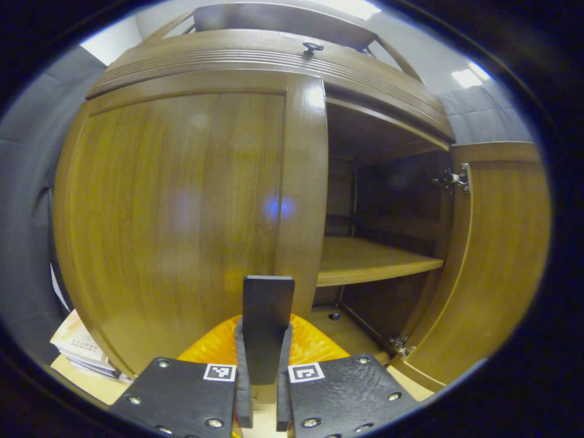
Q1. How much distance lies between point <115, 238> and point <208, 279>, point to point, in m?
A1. 0.066

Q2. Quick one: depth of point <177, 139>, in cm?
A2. 8.9

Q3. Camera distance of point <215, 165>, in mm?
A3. 95

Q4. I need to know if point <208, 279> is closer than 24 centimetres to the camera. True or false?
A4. True.

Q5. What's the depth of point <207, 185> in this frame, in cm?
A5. 9.5

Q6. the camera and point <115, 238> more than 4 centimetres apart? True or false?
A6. True.

